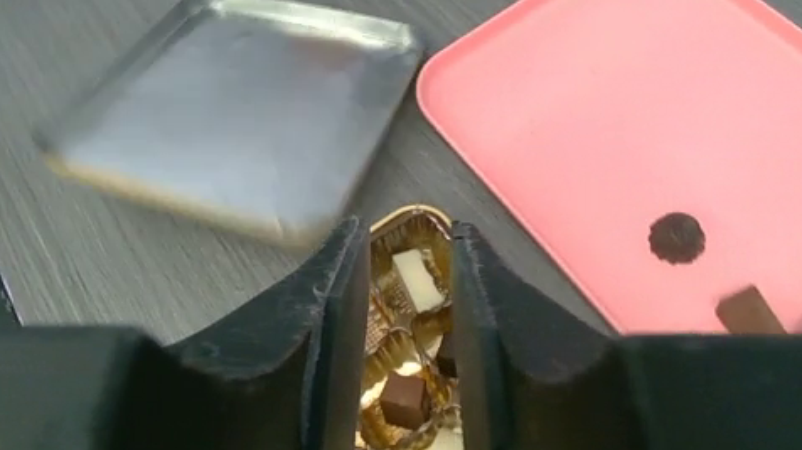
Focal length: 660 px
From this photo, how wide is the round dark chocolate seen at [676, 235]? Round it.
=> 1 inch
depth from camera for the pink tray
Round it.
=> 16 inches
